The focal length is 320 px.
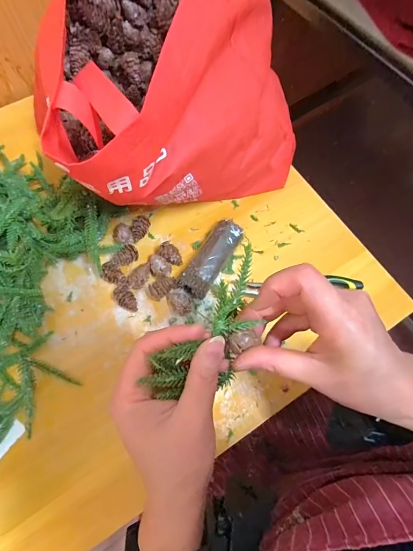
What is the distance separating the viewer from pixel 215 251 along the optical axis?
15.63 inches

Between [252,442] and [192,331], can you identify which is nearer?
[192,331]

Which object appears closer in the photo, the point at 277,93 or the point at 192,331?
the point at 192,331

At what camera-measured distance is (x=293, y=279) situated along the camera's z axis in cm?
17.9

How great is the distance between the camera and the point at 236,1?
0.301 m

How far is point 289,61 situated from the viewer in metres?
0.645

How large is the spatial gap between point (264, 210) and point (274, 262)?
8.0 centimetres

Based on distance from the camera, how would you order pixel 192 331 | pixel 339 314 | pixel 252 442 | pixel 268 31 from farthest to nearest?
pixel 252 442 > pixel 268 31 > pixel 192 331 > pixel 339 314

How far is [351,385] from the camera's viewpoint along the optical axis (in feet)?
0.608

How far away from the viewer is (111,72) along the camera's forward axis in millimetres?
413

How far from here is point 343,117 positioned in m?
0.635

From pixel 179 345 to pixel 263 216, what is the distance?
294 millimetres

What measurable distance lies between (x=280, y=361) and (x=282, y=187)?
0.323m

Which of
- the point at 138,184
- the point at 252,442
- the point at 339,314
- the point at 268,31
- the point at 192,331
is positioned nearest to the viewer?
the point at 339,314

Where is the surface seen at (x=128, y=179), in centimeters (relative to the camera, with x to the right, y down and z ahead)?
(-6.9, -8.5, 28.2)

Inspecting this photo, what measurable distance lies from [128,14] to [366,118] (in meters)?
0.446

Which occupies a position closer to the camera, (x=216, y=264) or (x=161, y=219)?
(x=216, y=264)

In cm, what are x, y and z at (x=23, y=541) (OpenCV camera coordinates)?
(-19.1, 27.7, 33.1)

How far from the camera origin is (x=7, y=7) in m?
0.431

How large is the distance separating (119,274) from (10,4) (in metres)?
0.400

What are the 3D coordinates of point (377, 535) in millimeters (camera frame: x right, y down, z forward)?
(99, 150, 183)

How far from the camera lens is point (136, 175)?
0.282 m

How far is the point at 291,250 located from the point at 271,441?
25.2cm
